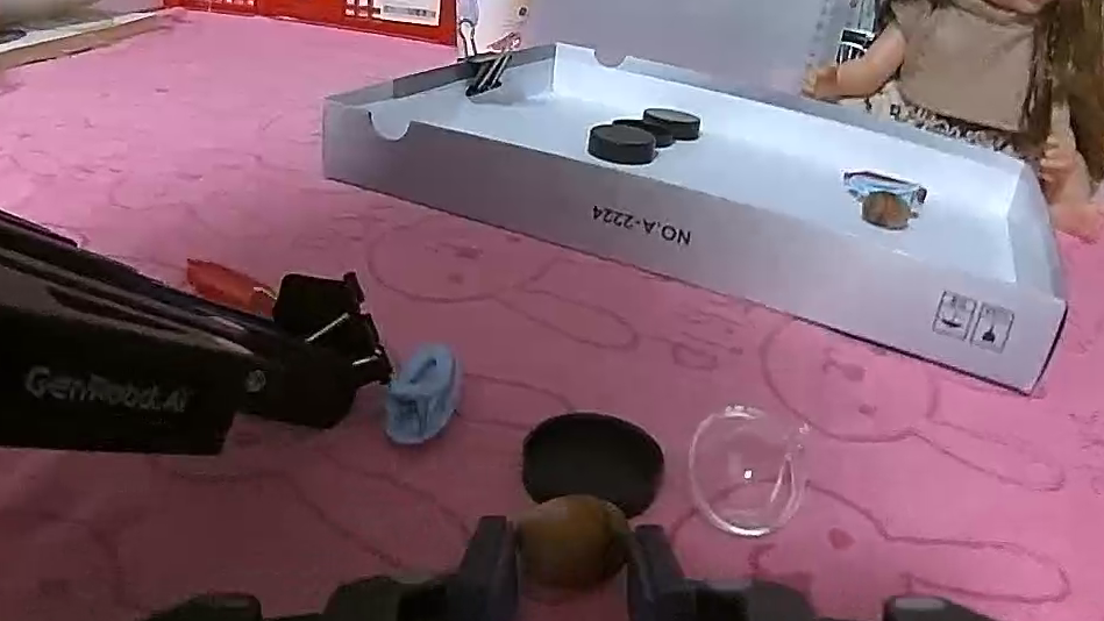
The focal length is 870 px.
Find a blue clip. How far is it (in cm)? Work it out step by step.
Location: (420, 401)
Endpoints: (387, 394), (460, 394)
Apparent size = 460 - 387 = 73 px
Actual size ~ 1.8 cm
Depth = focal length * actual size / apparent size = 870 * 1.8 / 73 = 21.5 cm
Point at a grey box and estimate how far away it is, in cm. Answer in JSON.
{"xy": [750, 212], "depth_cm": 28.5}
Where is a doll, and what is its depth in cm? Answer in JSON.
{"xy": [1002, 44], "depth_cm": 46.9}
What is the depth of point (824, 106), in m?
0.471
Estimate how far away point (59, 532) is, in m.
0.163
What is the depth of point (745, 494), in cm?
20.6
